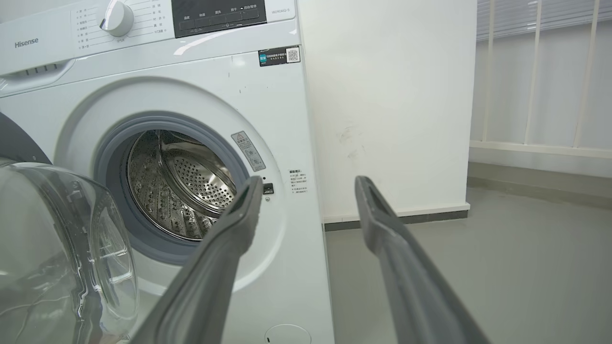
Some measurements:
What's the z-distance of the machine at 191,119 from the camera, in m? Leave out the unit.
0.44
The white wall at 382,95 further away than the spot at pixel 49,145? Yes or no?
Yes
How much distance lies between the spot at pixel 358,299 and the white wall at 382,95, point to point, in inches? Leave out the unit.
30
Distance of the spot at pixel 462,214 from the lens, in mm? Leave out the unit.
1090
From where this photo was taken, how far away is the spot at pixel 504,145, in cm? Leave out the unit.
128
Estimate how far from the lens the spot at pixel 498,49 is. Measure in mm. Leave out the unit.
1143
